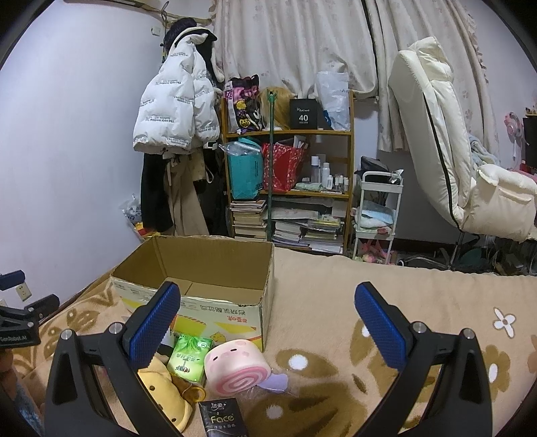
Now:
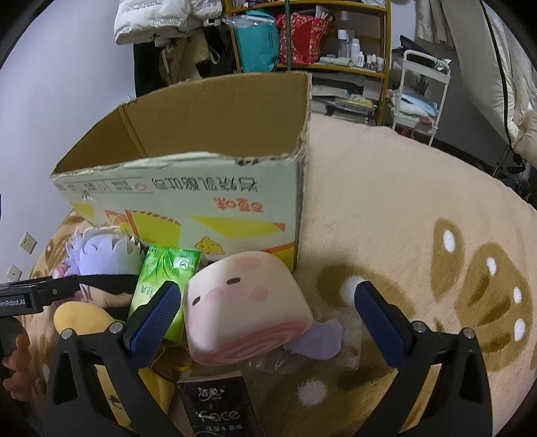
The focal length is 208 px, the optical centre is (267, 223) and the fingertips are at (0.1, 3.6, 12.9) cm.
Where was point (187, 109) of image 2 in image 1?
[201, 253]
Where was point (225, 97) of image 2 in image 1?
[226, 251]
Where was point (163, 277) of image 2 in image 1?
[191, 350]
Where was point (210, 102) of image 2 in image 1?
[217, 252]
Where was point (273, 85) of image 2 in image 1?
[253, 249]
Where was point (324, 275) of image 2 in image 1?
[279, 353]
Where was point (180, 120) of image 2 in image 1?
[195, 259]
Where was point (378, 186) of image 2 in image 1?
[318, 304]
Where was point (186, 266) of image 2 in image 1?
[205, 346]
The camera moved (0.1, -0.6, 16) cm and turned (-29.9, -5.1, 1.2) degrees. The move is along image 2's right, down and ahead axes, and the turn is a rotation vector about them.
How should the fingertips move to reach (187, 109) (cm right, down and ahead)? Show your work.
Match in image 1: (201, 253)
Lens distortion: too large to triangulate
Depth ≈ 20.0 cm
Right of the camera ≈ -9.2 cm
Down from the camera ≈ -13.1 cm
Offset = (right, down, depth) - fingertips = (-9.2, -13.1, 20.0) - (0.1, 3.6, 12.9) = (-9.3, -16.7, 7.1) cm
If I closed now, would that point be between the fingertips? no
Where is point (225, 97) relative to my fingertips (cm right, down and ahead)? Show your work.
Match in image 1: (226, 251)
Lens distortion: too large to triangulate
Depth ≈ 18.5 cm
Right of the camera ≈ -4.4 cm
Down from the camera ≈ -13.1 cm
Offset = (right, down, depth) - fingertips = (-4.4, -13.1, 18.5) - (0.1, 3.6, 12.9) = (-4.5, -16.7, 5.6) cm
If I closed now, would that point be between the fingertips? no
